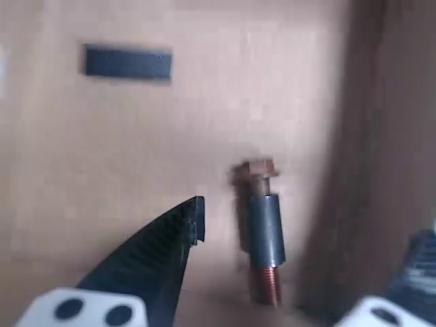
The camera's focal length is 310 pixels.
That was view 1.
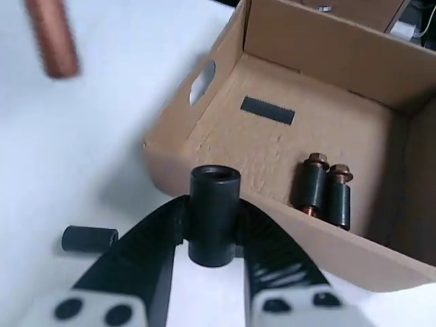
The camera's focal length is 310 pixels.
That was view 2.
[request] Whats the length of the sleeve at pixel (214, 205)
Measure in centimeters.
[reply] approx. 4.4 centimeters
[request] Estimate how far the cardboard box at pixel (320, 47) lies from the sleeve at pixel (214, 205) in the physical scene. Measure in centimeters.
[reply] approx. 22.1 centimeters
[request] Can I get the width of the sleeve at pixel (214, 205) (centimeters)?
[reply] approx. 2.0 centimeters
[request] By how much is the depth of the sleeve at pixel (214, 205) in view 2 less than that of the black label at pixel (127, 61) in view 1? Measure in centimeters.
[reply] 4.8 centimeters
